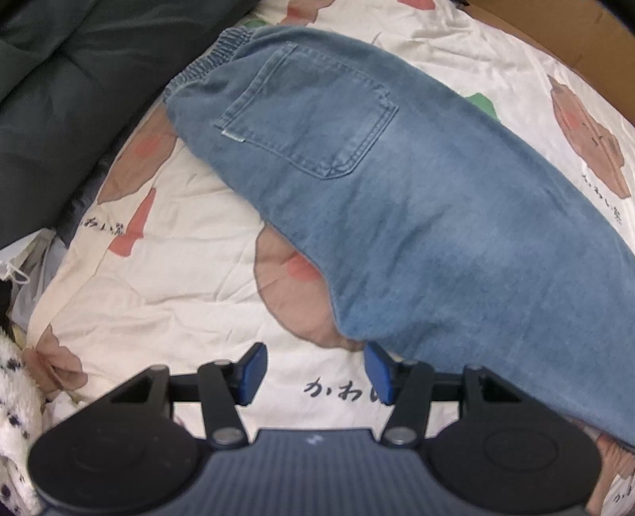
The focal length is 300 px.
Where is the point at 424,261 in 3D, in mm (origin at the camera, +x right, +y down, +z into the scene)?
(93, -11, 233)

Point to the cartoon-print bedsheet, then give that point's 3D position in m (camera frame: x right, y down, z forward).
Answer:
(166, 278), at (-0.146, 0.005, 0.262)

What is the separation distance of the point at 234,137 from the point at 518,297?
313 mm

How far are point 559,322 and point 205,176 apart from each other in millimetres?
403

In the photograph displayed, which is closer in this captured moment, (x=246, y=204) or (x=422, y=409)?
(x=422, y=409)

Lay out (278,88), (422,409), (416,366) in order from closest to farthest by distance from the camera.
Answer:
(422,409) < (416,366) < (278,88)

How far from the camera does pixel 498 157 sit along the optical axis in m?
0.250

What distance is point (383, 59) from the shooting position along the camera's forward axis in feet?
0.835

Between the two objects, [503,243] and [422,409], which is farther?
[503,243]

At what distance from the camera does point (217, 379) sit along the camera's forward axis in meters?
0.083

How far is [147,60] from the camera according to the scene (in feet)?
0.848

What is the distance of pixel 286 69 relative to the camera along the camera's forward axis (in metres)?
0.260

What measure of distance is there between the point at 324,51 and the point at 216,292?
28.6 centimetres

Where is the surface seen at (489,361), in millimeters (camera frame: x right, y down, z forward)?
(150, 75, 208)

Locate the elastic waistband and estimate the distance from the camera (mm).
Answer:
(206, 67), 267 mm

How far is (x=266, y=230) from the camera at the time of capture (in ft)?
0.879

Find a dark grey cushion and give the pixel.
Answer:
(58, 99)

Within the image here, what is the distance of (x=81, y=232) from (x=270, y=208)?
25.8 cm

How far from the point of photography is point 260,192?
0.253 meters

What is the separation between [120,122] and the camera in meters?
0.294

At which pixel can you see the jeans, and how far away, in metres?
[416, 190], 0.247 metres
